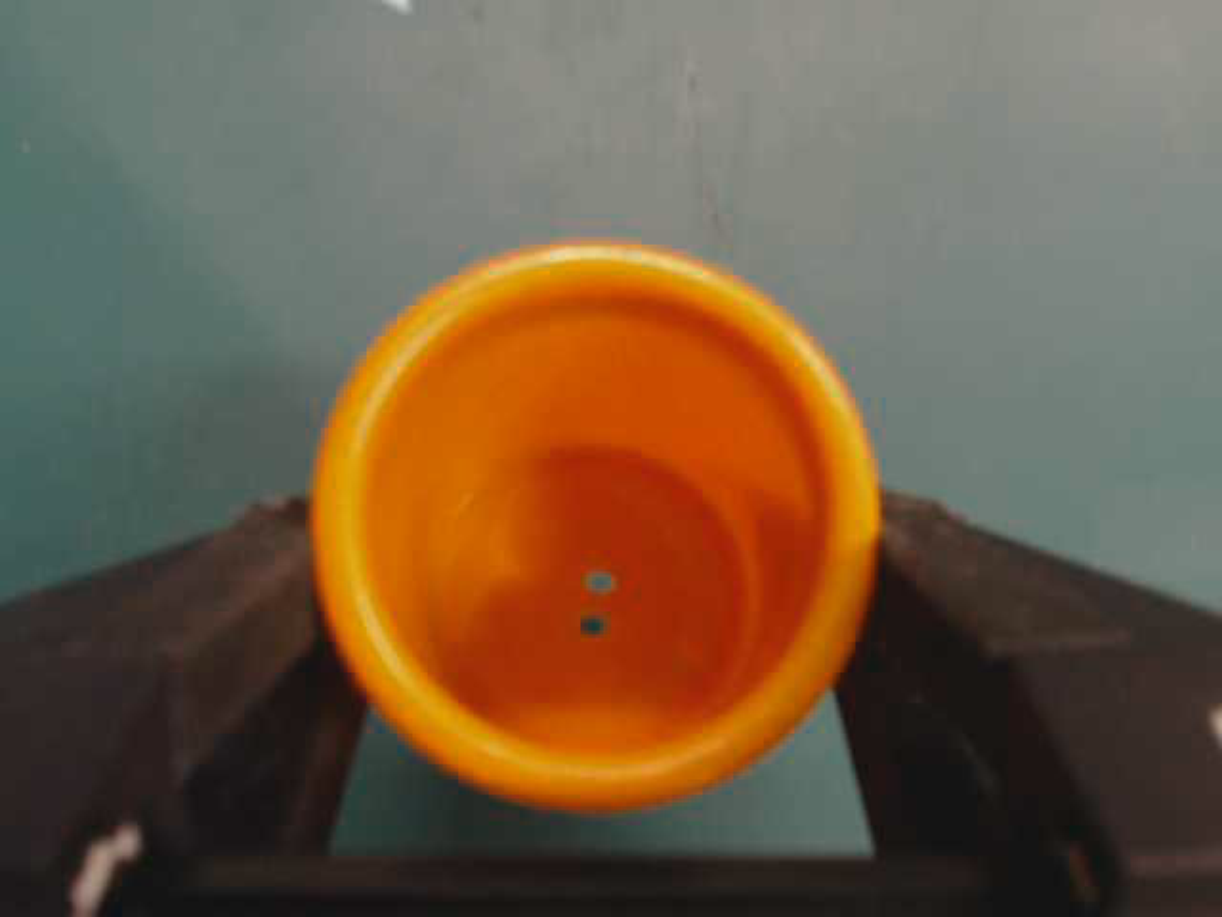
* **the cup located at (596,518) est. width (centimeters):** 5.5
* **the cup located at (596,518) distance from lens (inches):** 6.4
